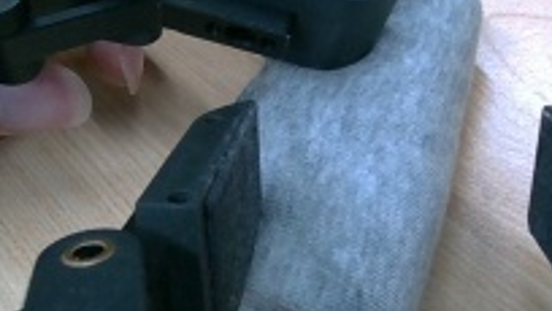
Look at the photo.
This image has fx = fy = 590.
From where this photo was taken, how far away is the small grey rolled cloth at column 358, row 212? 10.6cm.
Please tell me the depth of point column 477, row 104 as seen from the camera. 13.3cm.
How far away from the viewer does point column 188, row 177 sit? 7.5cm.
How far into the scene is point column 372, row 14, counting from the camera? 10.7cm.
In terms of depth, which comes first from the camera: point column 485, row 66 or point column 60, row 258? Point column 60, row 258.
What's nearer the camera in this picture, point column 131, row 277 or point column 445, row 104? Point column 131, row 277.
